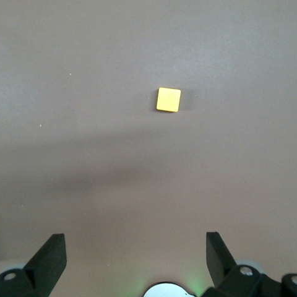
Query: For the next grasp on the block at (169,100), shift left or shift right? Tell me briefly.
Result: Should be right.
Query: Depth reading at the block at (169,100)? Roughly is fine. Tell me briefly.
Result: Roughly 0.56m from the viewpoint.
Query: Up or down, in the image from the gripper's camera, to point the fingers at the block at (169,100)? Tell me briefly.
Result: Up in the wrist-cam view.
